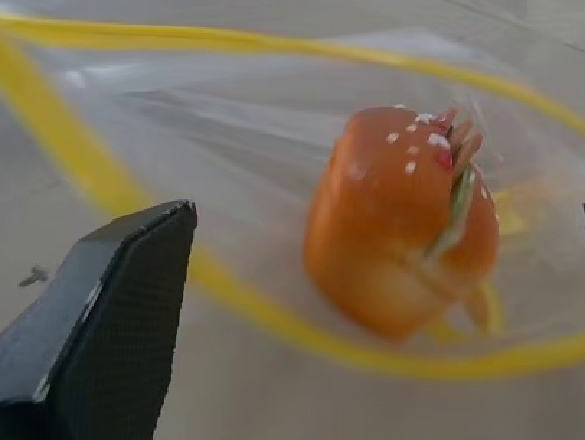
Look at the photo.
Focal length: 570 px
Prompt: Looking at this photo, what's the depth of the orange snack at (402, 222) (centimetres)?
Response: 13.4 centimeters.

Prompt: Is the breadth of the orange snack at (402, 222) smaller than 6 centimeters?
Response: Yep.

